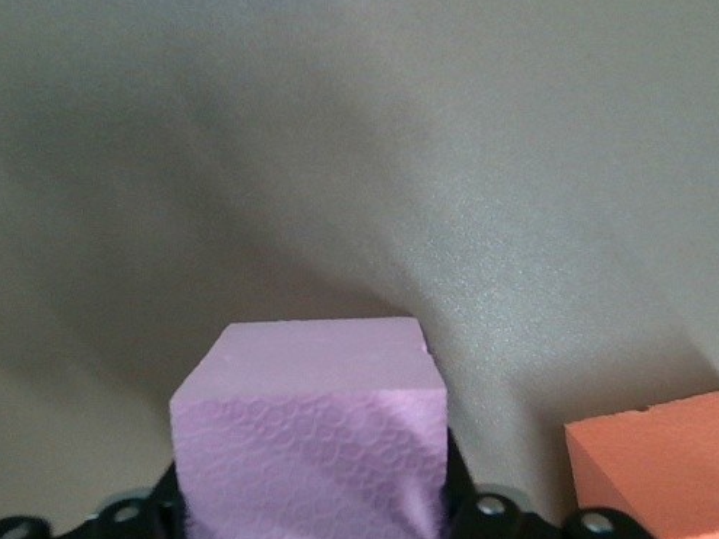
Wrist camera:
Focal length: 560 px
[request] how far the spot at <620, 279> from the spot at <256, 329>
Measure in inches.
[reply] About 4.6 in apart.
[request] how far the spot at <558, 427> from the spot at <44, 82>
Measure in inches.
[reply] About 7.6 in apart.
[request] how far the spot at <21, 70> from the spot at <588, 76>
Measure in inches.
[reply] About 6.7 in apart.
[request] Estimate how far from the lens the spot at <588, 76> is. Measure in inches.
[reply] Approximately 6.7 in.
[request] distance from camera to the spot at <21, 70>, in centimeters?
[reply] 16.3 cm or so.
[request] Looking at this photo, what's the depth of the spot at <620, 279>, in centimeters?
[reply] 18.0 cm or so.
